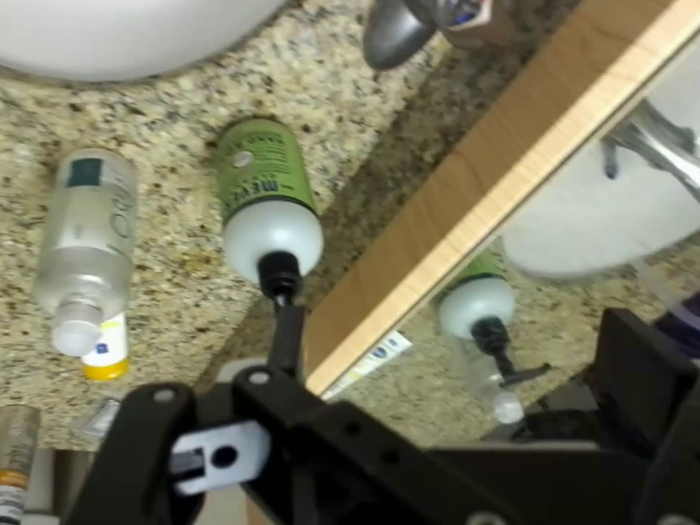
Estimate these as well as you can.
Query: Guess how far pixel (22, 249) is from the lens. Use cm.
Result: 47.1
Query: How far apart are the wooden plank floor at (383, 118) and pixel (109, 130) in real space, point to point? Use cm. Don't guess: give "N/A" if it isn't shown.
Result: N/A
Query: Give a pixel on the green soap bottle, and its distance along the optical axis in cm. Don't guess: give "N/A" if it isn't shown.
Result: (267, 197), 35.0 cm
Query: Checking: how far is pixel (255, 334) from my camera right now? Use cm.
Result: 58.5
